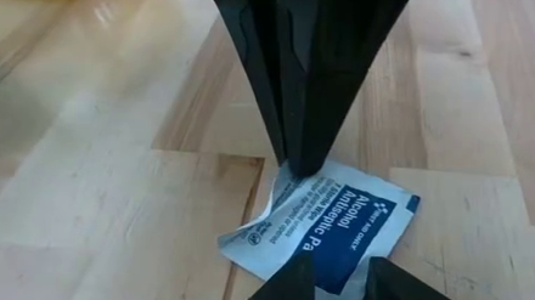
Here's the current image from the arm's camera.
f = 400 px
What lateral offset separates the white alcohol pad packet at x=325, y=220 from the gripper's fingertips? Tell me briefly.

Just about 6mm to the left.

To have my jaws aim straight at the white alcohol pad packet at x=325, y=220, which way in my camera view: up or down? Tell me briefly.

Up, in the image.

